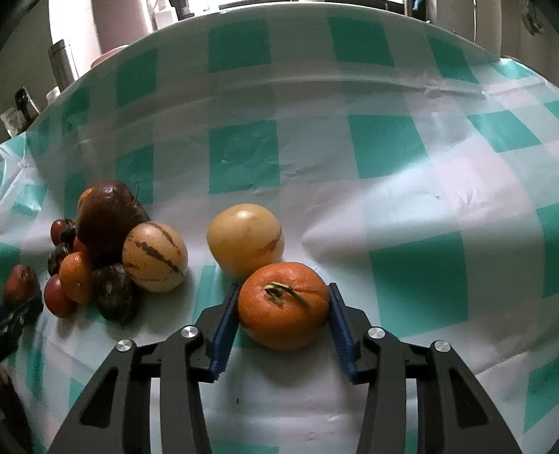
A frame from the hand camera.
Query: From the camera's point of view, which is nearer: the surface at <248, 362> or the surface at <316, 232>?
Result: The surface at <248, 362>.
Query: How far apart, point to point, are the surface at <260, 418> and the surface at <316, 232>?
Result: About 12.0cm.
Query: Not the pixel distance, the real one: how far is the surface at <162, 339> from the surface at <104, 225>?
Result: About 8.5cm.
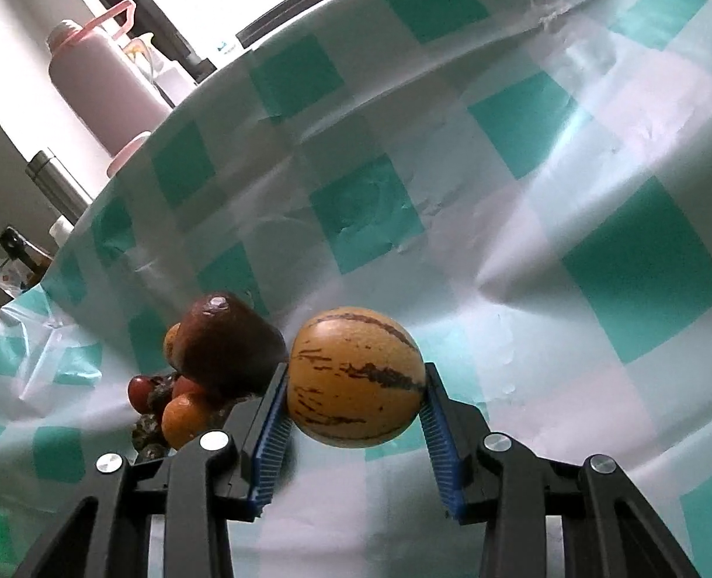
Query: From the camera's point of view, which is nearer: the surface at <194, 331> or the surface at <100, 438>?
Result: The surface at <194, 331>.
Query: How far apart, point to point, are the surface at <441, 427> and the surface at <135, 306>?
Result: About 29.9cm.
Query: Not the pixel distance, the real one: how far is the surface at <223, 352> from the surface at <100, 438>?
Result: About 19.2cm.
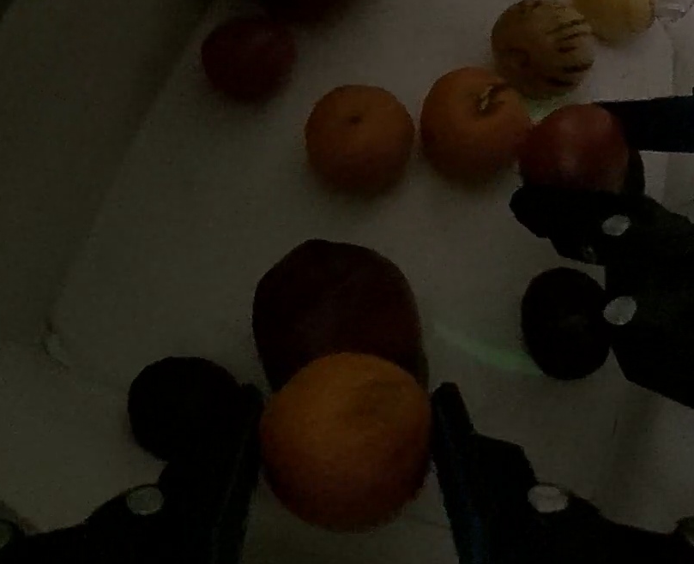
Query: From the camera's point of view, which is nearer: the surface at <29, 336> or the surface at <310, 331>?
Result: The surface at <310, 331>.
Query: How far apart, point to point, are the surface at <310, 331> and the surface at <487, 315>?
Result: About 8.2cm.
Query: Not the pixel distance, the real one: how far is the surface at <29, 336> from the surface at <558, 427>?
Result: About 21.5cm.
